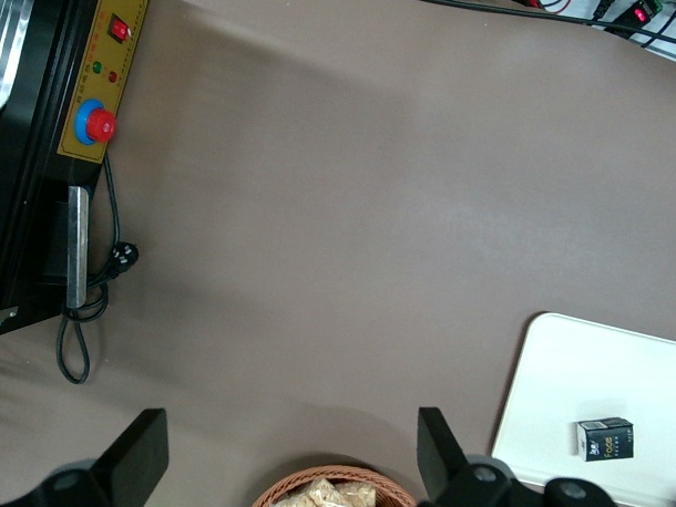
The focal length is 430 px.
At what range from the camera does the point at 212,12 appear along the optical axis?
56.4cm

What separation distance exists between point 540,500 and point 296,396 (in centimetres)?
54.4

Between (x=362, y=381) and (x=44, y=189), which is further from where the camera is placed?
(x=362, y=381)

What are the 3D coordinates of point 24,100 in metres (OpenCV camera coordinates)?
(-0.302, -0.148, 0.419)

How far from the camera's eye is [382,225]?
0.590 meters

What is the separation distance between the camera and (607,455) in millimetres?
581

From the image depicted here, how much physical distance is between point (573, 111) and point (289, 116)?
387 millimetres

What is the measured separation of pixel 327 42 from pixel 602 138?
398 mm

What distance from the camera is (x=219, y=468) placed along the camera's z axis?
613mm

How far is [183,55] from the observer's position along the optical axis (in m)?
0.566

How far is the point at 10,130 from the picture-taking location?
1.371 feet

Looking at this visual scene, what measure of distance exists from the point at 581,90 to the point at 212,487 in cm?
76.3

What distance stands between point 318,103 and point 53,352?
0.500 m

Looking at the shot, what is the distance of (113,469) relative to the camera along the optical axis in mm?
103

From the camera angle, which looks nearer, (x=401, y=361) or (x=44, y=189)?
(x=44, y=189)

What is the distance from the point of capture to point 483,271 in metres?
0.600

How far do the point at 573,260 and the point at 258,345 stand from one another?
460 mm

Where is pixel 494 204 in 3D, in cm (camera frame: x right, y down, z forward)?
(21.7, -6.8, 59.1)

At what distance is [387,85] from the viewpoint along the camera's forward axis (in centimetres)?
57.6

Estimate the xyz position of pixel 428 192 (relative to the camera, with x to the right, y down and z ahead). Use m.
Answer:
(0.123, -0.084, 0.588)

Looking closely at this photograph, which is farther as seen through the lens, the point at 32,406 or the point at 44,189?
the point at 32,406
